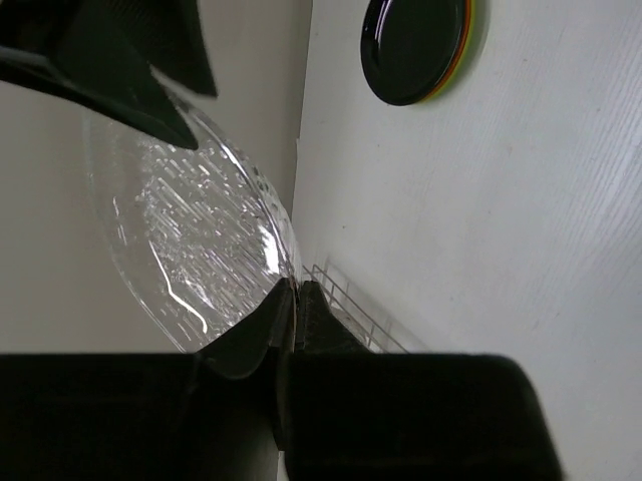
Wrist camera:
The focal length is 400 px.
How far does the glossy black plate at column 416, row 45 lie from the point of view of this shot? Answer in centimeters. Maybe 42.2 centimeters.
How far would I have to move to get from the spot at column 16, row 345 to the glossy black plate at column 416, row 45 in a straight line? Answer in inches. Around 29.2 inches, point to point.
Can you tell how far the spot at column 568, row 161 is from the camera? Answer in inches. 13.0 inches from the camera.
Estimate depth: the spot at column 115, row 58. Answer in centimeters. Depth: 10.9 centimeters.
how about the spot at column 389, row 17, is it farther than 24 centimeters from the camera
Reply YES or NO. YES.
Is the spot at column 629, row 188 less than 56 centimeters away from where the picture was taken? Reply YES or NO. YES.
